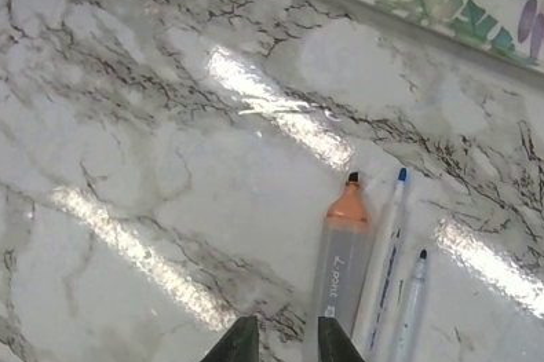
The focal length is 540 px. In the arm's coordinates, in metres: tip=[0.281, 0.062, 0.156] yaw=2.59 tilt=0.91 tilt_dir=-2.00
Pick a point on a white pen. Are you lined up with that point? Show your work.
White pen: pixel (378, 282)
Going straight down, the gripper lands at: (337, 305)
Gap right in the picture ≈ 0.021 m
Gap up in the picture ≈ 0.012 m
Picture right, in the arm's axes = (cos(yaw), sin(yaw)) = (cos(2.59), sin(2.59)) = (-0.852, 0.524)
Picture up, in the arm's axes = (-sin(yaw), cos(yaw)) = (-0.524, -0.852)
Move = gap right × picture right + gap up × picture up = 0.021 × (-0.852, 0.524) + 0.012 × (-0.524, -0.852) = (-0.024, 0.001) m
Goal = tip + move = (0.281, 0.062) + (-0.024, 0.001) = (0.257, 0.063) m
Length of the move = √((-0.024)² + 0.001²) = 0.024 m
Lined up (within 0.02 m)? 0.024 ≥ 0.02, so no
